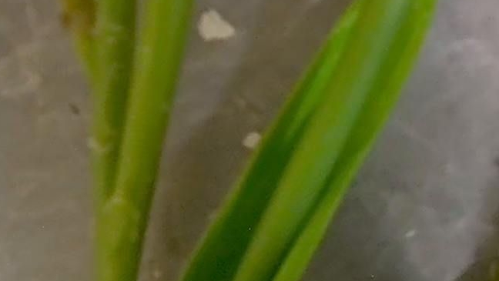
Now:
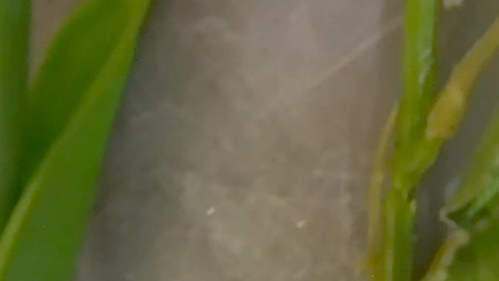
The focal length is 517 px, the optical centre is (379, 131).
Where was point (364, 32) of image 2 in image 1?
out of view
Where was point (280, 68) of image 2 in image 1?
out of view
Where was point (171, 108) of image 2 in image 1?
[399, 124]
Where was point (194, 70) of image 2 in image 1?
[438, 88]
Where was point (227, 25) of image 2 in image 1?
[490, 46]
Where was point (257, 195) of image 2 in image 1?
[466, 221]
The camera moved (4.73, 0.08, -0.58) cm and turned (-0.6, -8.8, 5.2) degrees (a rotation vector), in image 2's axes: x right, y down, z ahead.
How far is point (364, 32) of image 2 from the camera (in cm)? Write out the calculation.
In image 1: out of view, so can't triangulate
Depth ≈ 7.2 cm
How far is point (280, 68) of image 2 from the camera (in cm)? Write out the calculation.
In image 1: out of view, so can't triangulate
Depth ≈ 7.6 cm
